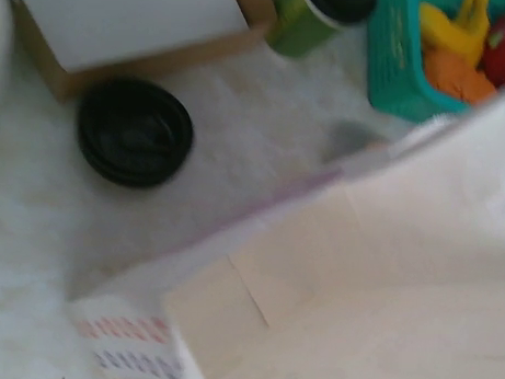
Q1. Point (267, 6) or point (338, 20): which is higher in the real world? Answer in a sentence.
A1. The one that's higher is point (338, 20).

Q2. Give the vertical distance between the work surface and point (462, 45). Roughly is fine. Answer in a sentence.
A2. Relative to the work surface, the height of point (462, 45) is 0.07 meters.

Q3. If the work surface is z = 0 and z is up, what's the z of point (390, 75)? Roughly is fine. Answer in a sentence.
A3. Point (390, 75) is 0.05 meters above the work surface.

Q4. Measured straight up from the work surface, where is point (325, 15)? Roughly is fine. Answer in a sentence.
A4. Measured up from the work surface, point (325, 15) is at 0.10 meters.

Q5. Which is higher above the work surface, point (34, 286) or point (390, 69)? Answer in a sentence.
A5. Of point (34, 286) and point (390, 69), point (390, 69) is higher.

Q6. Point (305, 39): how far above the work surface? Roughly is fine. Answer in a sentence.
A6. Point (305, 39) is 0.06 meters above the work surface.

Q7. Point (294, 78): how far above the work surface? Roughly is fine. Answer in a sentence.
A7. Measured up from the work surface, point (294, 78) is at 0.00 meters.

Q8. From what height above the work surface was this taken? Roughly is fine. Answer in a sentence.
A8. The lens's height over the work surface is 0.38 meters.

